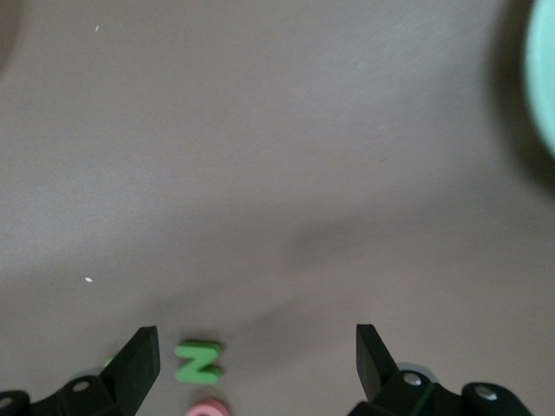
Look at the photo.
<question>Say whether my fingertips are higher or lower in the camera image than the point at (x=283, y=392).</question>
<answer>higher</answer>
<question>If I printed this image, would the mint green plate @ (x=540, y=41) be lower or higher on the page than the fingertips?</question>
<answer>higher</answer>
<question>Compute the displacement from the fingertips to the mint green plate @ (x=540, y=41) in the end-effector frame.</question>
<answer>16.0 cm to the right; 15.2 cm up; 4.3 cm forward</answer>
